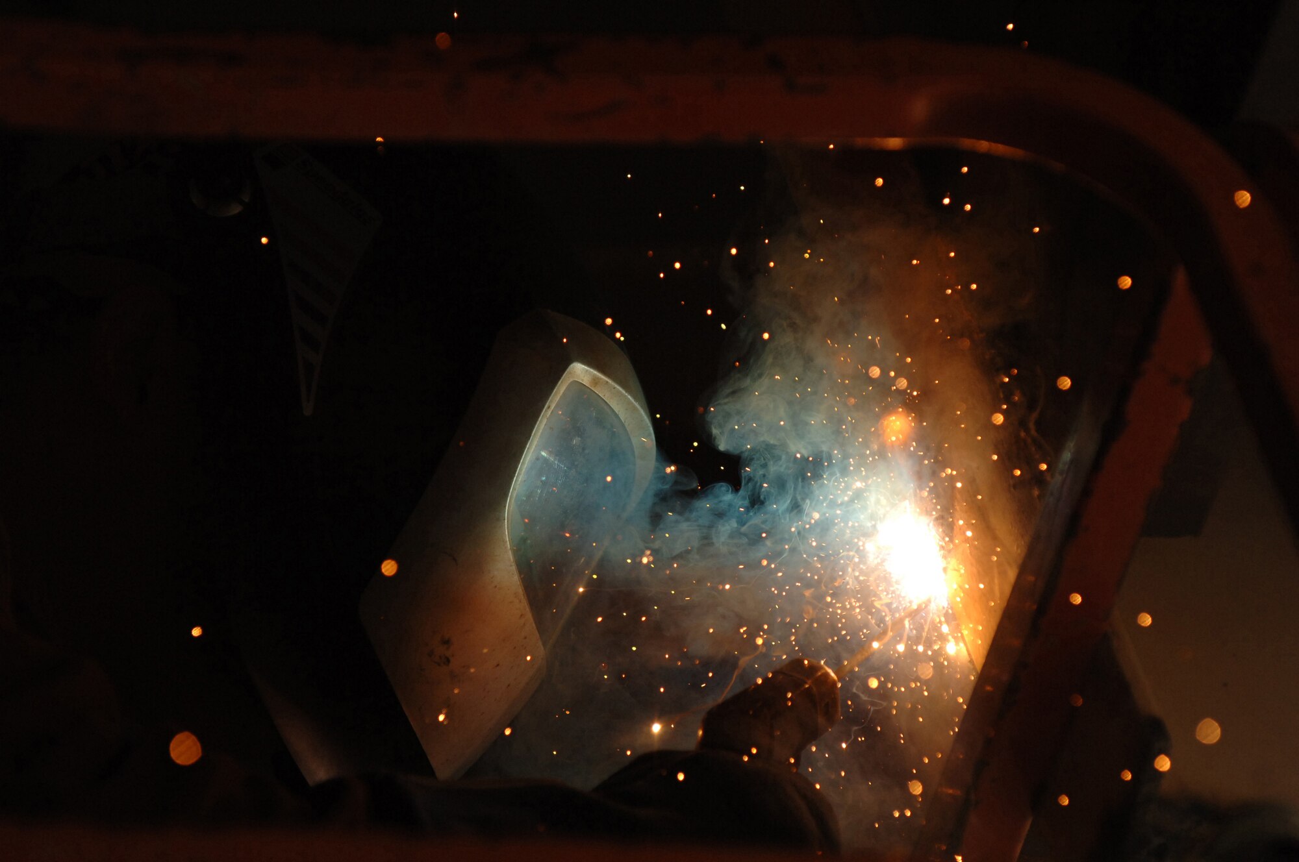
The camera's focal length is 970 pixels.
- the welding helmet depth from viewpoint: 26 inches.
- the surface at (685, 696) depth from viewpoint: 31 inches.
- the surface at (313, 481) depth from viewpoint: 24 inches.
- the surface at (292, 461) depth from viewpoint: 24 inches.
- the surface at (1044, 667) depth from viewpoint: 20 inches.
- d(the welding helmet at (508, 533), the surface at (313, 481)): 5 inches.
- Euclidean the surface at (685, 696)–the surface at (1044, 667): 14 inches.
